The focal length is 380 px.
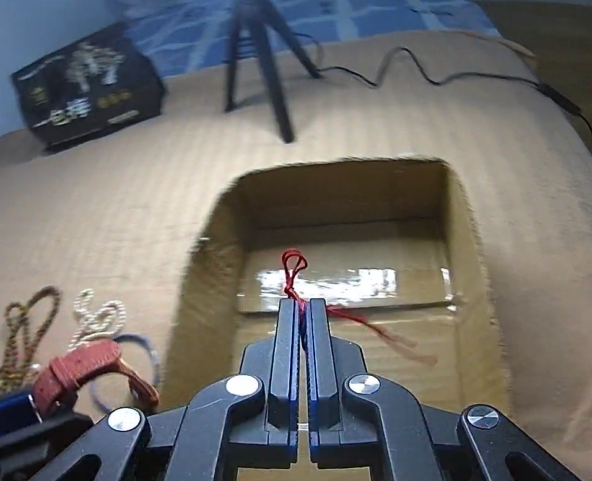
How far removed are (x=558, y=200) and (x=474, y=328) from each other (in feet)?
0.56

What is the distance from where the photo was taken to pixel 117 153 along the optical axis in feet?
1.55

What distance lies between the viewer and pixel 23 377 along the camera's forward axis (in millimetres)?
283

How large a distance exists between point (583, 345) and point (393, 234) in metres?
0.17

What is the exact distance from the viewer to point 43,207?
0.44m

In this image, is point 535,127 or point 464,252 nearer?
point 464,252

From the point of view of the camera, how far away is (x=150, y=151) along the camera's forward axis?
45.4cm

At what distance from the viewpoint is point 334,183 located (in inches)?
10.95

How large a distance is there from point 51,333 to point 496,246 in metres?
0.40

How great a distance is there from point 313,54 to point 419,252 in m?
0.38

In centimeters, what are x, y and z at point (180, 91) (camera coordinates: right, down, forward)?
(-17.9, -22.7, 53.6)

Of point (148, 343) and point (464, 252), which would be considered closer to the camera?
point (464, 252)

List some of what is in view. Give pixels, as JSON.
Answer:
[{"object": "thin red cord", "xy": [293, 273]}]

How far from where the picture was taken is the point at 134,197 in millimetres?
403

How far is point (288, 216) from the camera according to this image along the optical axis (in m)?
0.31

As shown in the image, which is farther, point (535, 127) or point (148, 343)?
point (535, 127)

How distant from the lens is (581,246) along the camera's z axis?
0.24 metres

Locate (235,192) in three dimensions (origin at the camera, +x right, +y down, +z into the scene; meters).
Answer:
(-0.046, -0.035, 0.282)
